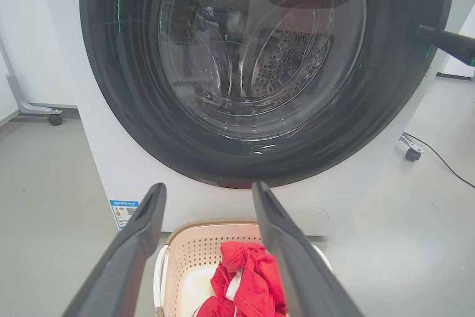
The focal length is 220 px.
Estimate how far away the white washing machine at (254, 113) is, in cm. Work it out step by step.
Real size ≈ 55.1 cm
Endpoints: (80, 113), (412, 113)
Size in pixels = 412 − 80 = 332 px
Depth = focal length × real size / size in pixels = 220 × 55.1 / 332 = 36.5 cm
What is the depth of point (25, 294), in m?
0.43
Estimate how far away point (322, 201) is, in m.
0.47
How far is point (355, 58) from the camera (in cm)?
31.7
